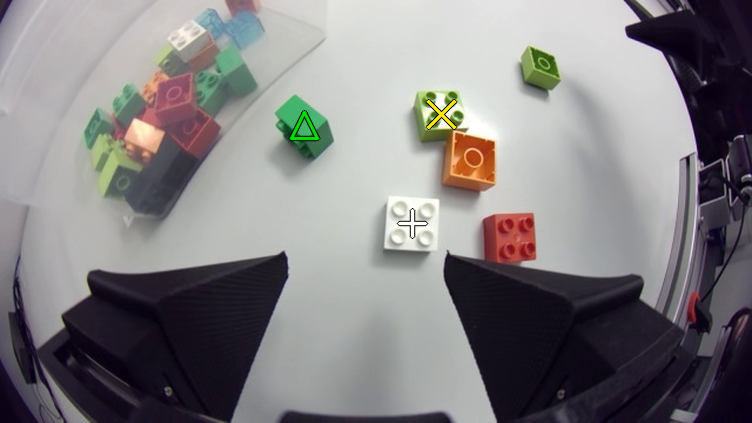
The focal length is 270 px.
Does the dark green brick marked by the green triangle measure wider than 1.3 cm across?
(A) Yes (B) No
A
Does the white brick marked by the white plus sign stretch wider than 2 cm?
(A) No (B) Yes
B
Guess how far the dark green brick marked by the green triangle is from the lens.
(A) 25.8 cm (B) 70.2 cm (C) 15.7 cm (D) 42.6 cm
C
